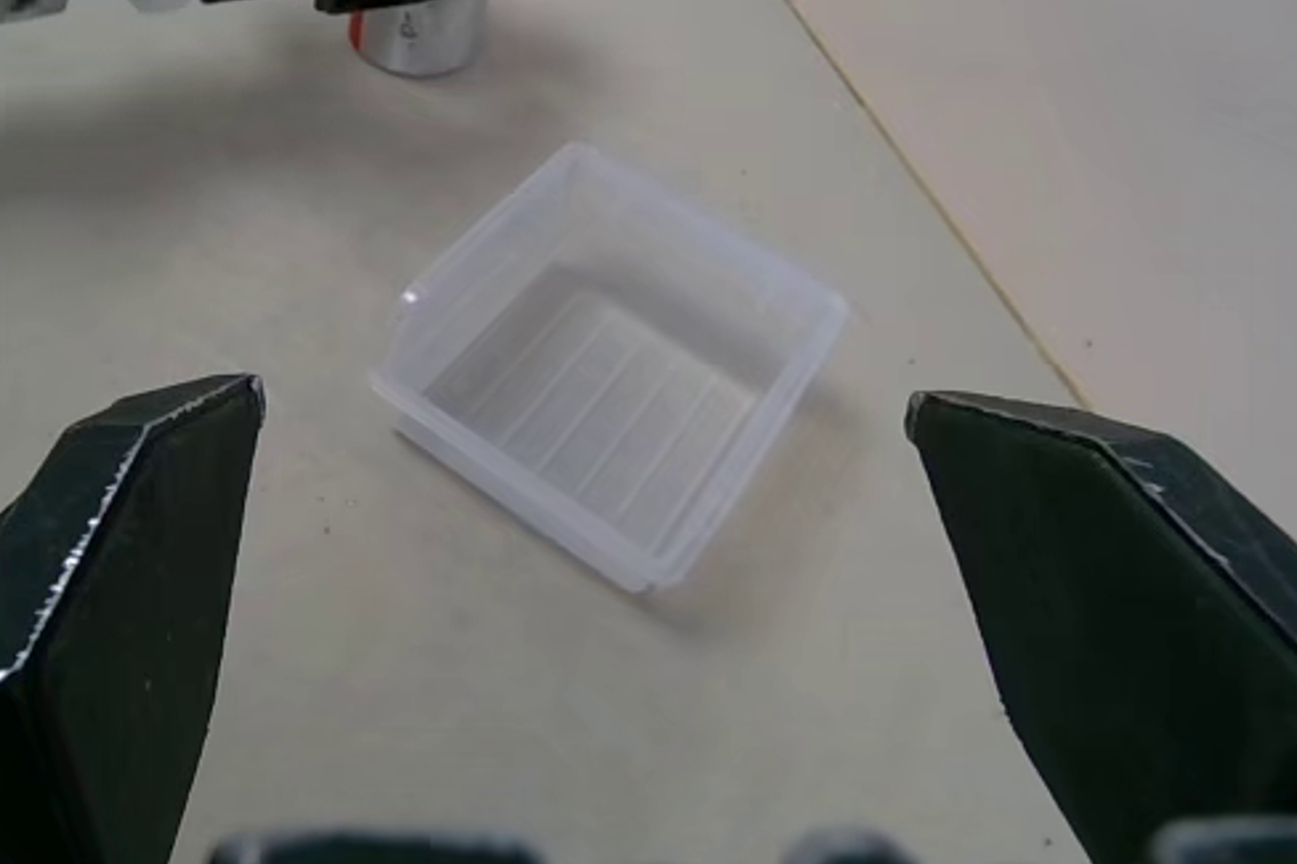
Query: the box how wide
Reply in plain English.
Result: Best guess: 10.3cm.
